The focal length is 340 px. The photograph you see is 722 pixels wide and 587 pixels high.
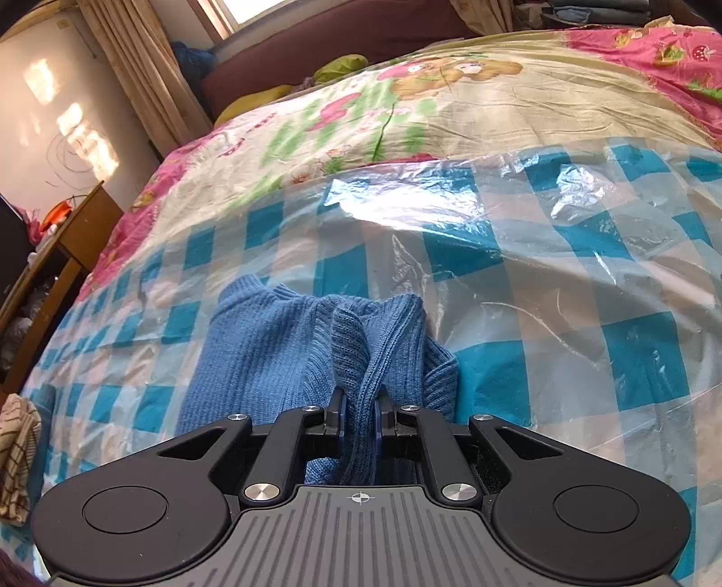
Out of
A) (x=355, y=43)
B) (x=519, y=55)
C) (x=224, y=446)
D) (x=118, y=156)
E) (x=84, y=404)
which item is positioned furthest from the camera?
(x=118, y=156)

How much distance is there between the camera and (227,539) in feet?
0.140

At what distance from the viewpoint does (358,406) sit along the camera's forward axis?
4.84 inches

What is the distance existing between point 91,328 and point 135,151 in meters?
1.996

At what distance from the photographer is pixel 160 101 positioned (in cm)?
155.5

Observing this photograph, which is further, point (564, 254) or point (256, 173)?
point (256, 173)

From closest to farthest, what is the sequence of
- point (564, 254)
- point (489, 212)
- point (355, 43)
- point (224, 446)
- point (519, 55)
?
point (224, 446), point (564, 254), point (489, 212), point (519, 55), point (355, 43)

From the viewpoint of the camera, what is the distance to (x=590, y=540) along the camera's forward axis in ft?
0.119

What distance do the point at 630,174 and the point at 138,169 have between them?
2.523m

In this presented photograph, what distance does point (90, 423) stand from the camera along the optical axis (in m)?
0.314

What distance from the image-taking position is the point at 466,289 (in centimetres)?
22.6

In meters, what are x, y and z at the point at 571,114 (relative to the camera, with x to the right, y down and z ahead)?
(0.274, -0.259, 0.321)

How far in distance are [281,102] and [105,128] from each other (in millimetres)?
1610

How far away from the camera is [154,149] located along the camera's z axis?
6.230ft

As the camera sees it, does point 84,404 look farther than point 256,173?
No

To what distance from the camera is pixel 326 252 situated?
12.27 inches

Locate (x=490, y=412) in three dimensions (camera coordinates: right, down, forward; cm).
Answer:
(7.4, 5.8, 17.8)

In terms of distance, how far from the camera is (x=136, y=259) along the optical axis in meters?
0.494

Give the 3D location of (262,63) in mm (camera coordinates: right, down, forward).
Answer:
(-588, -1461, 1512)

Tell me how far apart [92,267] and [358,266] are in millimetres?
1419

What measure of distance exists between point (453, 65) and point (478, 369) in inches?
26.94

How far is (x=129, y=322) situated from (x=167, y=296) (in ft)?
0.269
